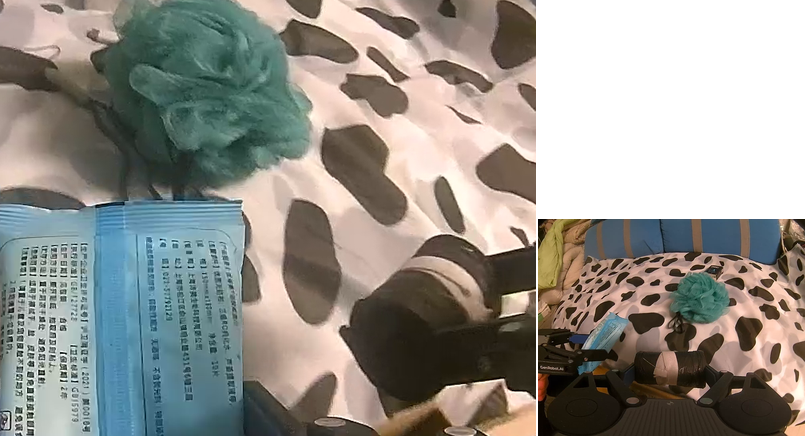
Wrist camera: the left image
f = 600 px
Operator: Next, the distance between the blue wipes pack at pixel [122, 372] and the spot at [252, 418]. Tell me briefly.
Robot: 1.3 inches or so.
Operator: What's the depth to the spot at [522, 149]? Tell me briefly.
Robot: 21.9 inches or so.
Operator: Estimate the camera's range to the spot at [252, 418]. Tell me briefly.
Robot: Approximately 5.0 inches.
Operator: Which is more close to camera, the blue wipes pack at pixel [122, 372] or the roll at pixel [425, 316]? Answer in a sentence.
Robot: The blue wipes pack is nearer the lens.
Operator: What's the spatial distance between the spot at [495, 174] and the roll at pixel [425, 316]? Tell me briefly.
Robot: Roughly 14.1 inches.
